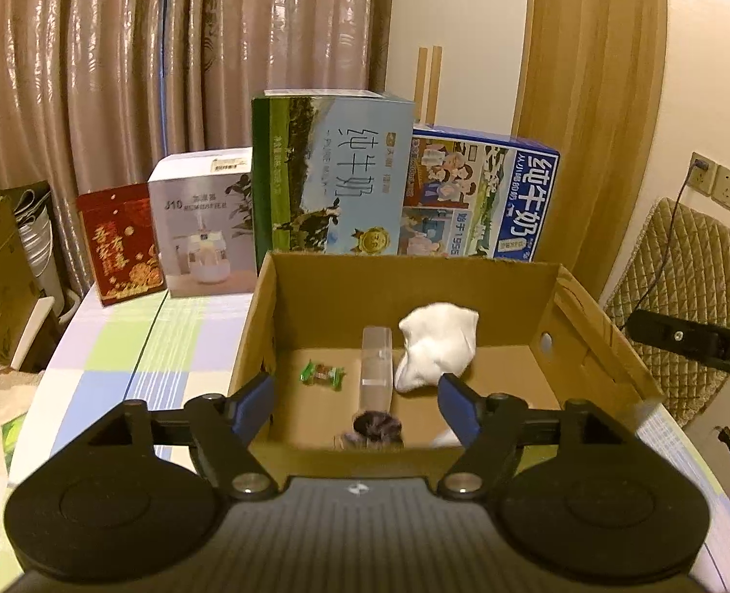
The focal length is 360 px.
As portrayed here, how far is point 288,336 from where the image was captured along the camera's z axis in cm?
40.9

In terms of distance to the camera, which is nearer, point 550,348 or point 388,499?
point 388,499

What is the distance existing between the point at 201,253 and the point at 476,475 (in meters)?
0.466

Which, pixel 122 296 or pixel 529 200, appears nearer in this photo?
pixel 122 296

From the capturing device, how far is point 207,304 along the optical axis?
0.480 meters

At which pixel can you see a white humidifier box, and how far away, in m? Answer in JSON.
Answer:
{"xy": [202, 226], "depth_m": 0.430}

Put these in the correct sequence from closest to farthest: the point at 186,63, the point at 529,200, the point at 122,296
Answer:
the point at 122,296 < the point at 529,200 < the point at 186,63

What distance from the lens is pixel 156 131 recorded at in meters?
1.053

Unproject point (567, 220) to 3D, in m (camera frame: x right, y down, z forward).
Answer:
(0.482, -0.179, 0.751)

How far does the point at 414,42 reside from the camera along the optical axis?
909 millimetres

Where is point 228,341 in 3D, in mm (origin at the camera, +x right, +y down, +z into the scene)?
(-169, 57, 426)

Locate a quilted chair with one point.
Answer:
[692,285]

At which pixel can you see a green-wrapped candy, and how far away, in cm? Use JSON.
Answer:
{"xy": [324, 373], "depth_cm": 39.3}

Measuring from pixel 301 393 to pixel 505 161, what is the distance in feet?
1.496

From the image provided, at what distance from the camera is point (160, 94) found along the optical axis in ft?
3.255

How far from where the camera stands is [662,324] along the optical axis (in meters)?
0.164

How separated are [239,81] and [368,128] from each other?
1.003 meters

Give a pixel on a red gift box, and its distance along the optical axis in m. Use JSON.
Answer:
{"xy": [119, 241], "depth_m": 0.409}

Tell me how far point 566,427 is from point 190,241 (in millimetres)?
468

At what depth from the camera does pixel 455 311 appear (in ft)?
1.238

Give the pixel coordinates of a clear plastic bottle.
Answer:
(375,367)

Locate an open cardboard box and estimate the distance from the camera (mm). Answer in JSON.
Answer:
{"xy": [605, 333], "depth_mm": 304}

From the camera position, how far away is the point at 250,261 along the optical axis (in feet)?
1.579
